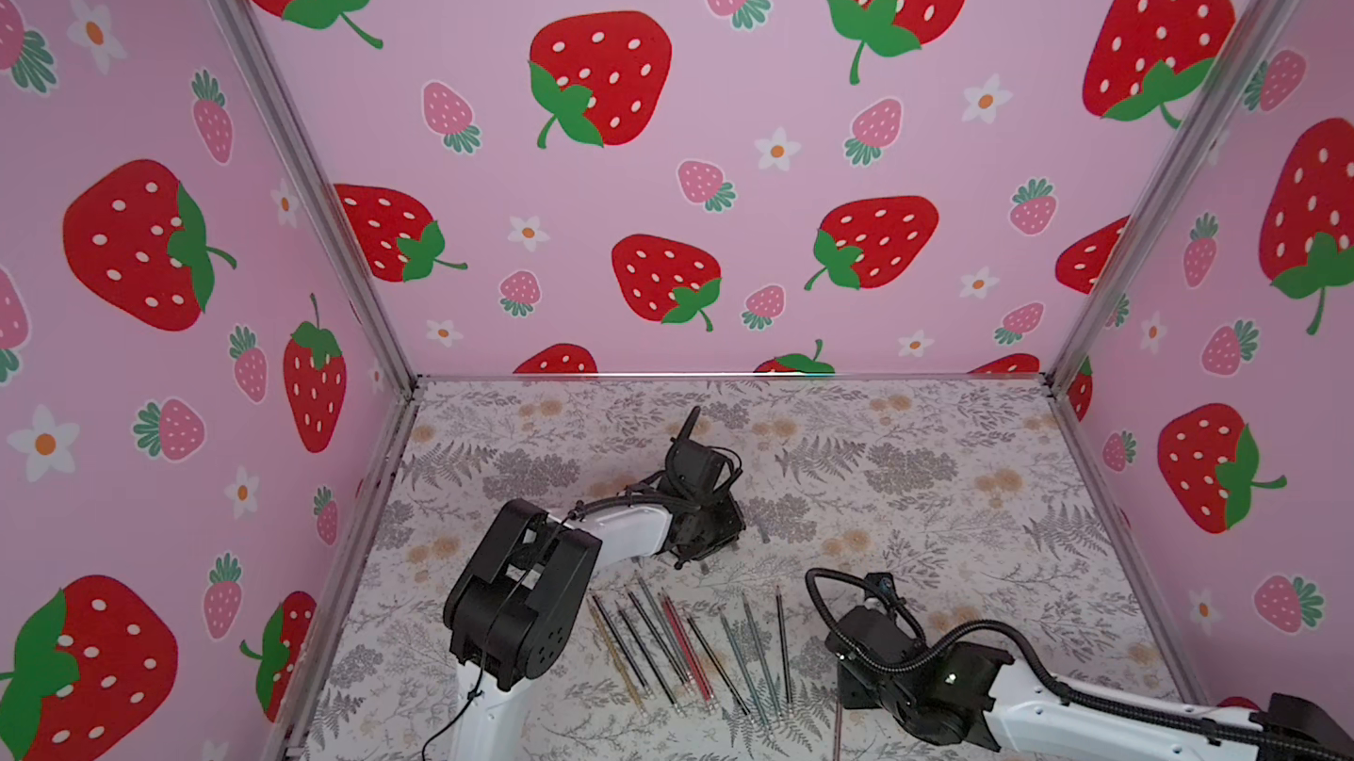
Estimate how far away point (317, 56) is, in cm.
84.4
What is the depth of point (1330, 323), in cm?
74.1
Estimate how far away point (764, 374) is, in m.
1.274
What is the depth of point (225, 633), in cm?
80.3
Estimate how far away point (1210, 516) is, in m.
0.913
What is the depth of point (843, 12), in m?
0.819
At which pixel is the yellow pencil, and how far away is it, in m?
(599, 619), 0.947 m
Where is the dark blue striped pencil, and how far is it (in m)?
(619, 608), 0.962 m
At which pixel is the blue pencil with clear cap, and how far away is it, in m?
(678, 657), 0.912 m
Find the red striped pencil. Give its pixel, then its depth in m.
(704, 681), 0.889 m
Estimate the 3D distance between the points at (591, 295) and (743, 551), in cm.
49.2
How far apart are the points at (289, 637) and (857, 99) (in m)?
1.055
